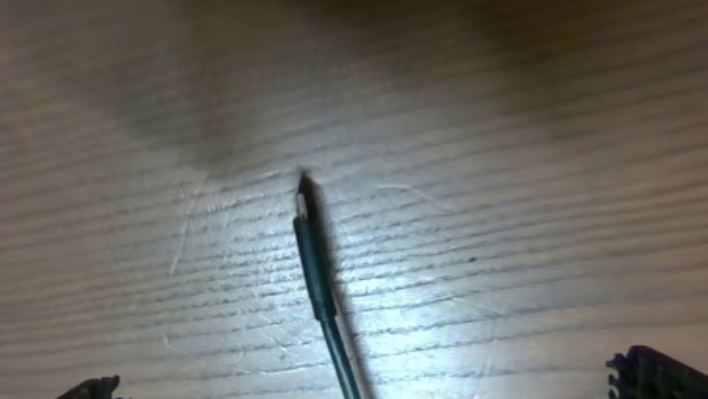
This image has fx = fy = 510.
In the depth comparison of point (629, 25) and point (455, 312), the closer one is point (629, 25).
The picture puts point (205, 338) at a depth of 16 centimeters.
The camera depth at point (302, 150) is 14 centimeters.
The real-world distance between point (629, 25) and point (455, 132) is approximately 5 centimeters.
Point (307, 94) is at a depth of 13 centimeters.
